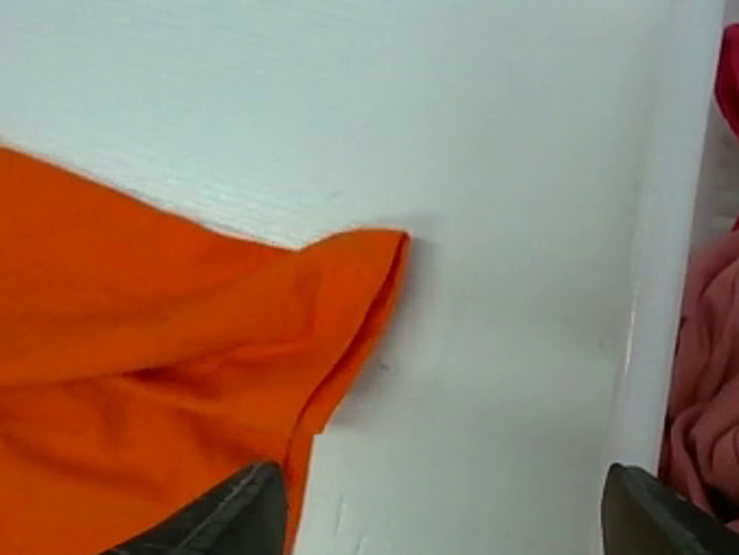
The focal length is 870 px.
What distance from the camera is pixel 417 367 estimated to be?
309 mm

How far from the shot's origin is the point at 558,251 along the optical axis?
31.0 centimetres

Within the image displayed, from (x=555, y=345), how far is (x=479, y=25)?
0.386 ft

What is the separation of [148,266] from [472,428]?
129 millimetres

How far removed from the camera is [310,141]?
1.035ft

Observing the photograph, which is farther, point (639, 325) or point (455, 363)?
point (455, 363)

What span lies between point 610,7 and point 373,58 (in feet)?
0.29

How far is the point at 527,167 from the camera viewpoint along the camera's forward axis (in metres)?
0.31

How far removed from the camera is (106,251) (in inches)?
12.35

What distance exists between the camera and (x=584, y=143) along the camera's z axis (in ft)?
1.02

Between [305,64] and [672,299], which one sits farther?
[305,64]

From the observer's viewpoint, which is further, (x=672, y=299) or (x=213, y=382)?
(x=213, y=382)

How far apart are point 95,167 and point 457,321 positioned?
0.456 ft

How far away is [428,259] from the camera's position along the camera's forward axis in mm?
311

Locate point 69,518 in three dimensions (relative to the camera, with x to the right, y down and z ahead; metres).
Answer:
(-0.108, 0.087, 0.311)

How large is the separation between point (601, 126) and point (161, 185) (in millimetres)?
159

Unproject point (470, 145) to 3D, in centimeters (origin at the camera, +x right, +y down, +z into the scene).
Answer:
(3.6, -4.7, 31.3)

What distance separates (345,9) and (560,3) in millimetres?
77

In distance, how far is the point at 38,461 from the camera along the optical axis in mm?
312

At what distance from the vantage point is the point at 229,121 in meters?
0.32

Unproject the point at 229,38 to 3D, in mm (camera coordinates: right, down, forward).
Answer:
(-49, -84, 319)
